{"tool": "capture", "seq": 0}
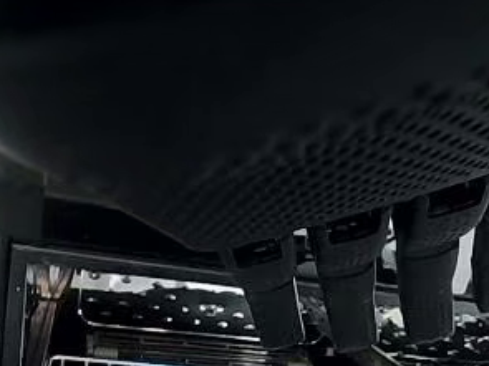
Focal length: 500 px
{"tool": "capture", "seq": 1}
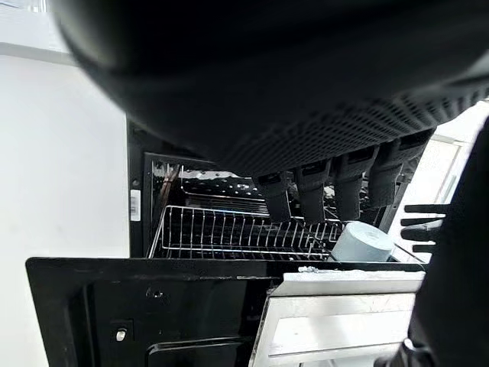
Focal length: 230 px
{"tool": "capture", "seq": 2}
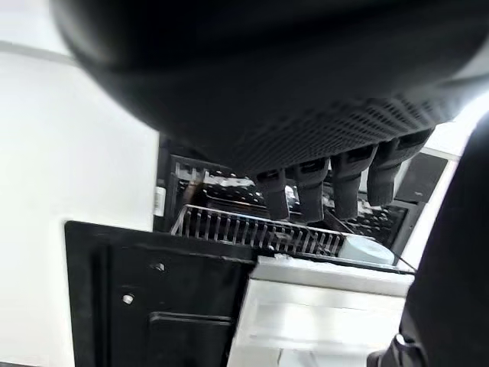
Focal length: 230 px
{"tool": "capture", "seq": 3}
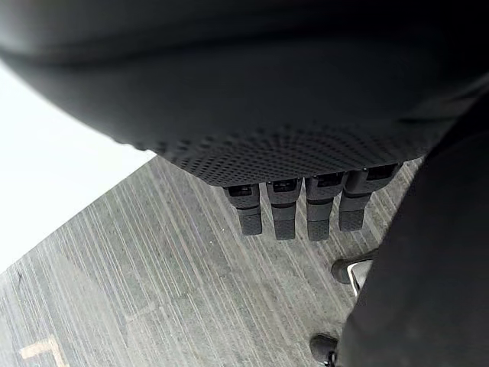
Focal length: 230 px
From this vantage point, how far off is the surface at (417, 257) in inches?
2.6

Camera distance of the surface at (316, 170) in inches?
3.7

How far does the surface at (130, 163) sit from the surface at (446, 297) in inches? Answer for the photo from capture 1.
18.8

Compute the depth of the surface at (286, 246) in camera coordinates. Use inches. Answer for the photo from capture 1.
25.8

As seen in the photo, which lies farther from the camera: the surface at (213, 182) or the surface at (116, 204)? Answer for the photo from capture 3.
surface at (116, 204)

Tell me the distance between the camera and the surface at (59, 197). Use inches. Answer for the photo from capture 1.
17.5

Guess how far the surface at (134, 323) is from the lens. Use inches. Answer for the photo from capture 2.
10.2

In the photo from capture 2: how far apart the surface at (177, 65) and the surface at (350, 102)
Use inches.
1.7

